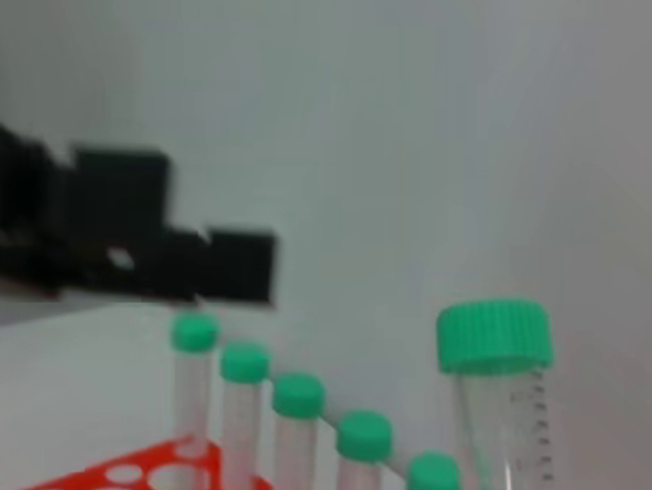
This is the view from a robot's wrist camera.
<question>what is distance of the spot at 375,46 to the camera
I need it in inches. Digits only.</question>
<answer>20</answer>
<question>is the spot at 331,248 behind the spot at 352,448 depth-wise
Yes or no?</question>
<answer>yes</answer>
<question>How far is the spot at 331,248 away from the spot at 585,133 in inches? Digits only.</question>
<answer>7</answer>
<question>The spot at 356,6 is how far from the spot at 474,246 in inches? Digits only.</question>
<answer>5</answer>
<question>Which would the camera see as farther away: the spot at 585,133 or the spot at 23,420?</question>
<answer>spot at 23,420</answer>
